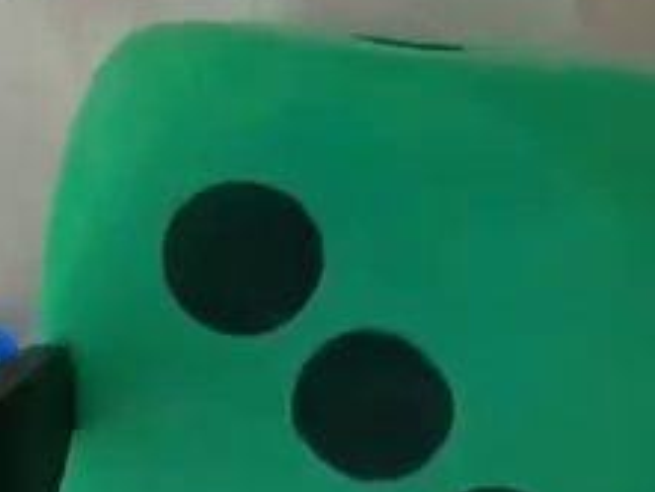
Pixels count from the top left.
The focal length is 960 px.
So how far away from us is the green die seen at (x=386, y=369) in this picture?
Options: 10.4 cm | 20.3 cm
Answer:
10.4 cm
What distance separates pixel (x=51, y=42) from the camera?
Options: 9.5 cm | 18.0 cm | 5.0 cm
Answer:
18.0 cm
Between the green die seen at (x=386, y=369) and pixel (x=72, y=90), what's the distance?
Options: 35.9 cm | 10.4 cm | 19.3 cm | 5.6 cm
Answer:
10.4 cm
